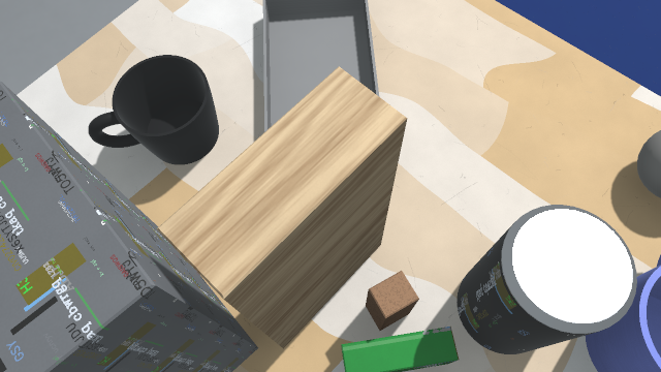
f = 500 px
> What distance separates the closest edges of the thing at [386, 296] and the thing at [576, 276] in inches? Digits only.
1.3
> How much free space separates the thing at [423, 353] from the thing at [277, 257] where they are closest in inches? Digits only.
1.2
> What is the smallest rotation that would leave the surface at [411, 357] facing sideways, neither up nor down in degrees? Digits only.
90
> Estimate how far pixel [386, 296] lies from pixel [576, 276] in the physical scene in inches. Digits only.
4.3
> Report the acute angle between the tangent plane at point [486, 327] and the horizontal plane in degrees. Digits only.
90
